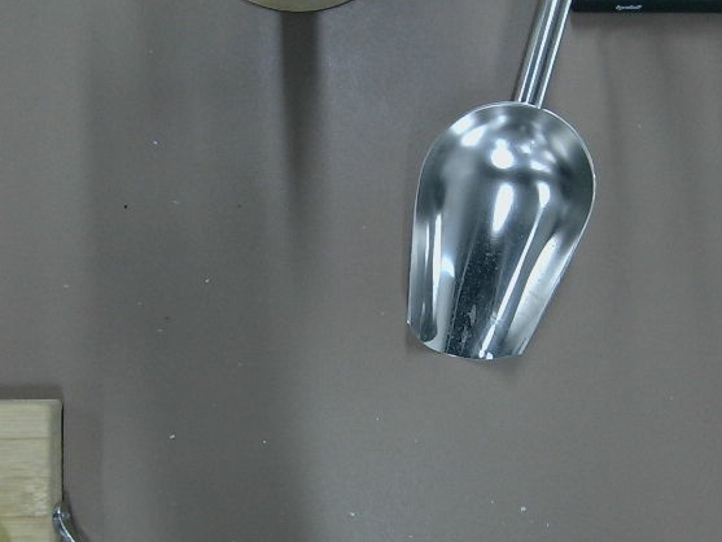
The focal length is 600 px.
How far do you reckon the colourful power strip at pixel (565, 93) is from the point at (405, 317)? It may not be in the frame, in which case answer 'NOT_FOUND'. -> NOT_FOUND
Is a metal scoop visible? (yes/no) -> Yes.
